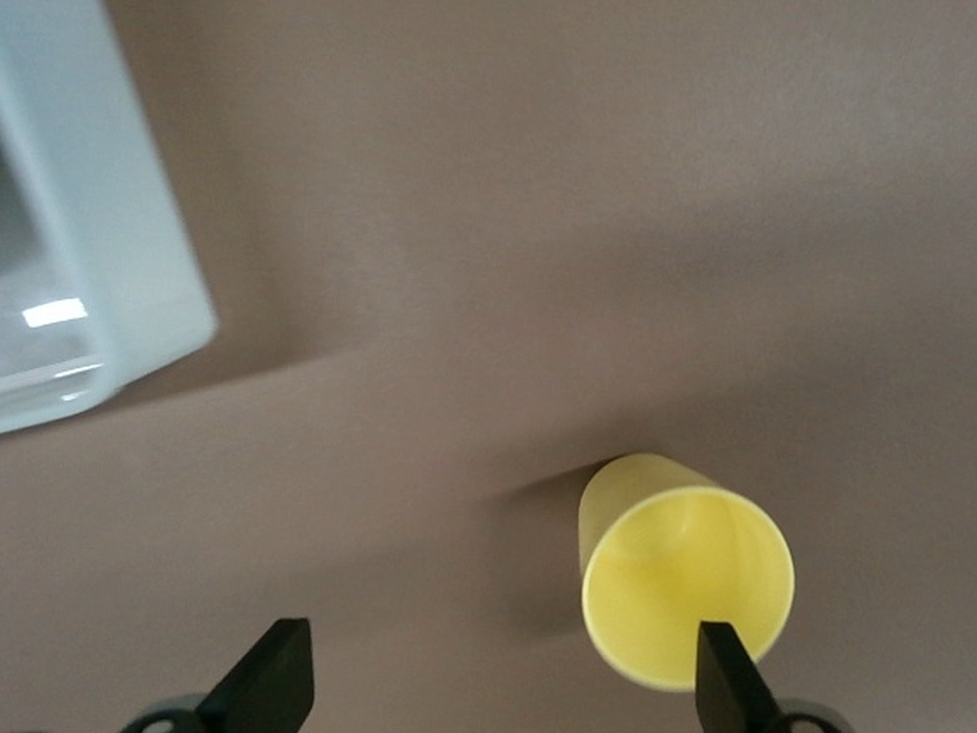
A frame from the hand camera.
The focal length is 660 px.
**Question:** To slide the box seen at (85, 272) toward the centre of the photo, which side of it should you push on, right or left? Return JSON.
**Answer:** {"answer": "left"}

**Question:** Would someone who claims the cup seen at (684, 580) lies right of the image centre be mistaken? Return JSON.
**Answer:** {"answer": "no"}

